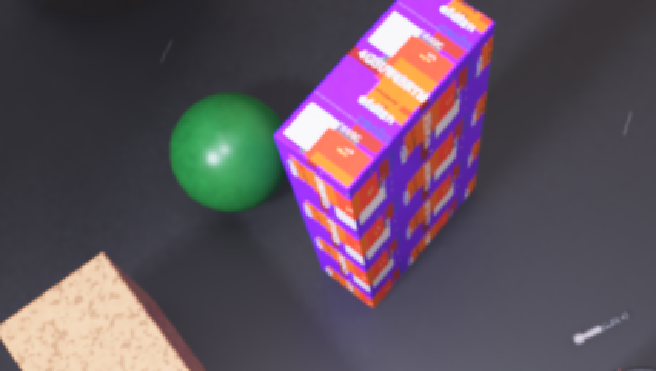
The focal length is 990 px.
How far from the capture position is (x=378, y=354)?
1.797ft

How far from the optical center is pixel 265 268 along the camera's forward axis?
0.573m

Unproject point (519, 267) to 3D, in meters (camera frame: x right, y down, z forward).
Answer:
(0.110, 0.047, 0.558)

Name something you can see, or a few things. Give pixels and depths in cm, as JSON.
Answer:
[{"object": "ball", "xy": [228, 153], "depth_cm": 53.1}, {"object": "box", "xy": [391, 137], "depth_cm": 38.8}]

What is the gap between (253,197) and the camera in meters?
0.547

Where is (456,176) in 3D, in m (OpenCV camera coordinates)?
(0.068, -0.005, 0.520)

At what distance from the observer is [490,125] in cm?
59.1

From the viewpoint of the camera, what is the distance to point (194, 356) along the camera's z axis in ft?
1.814

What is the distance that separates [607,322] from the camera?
0.537 m

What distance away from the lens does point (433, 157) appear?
0.457 meters

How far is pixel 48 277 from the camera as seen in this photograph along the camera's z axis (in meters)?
0.583
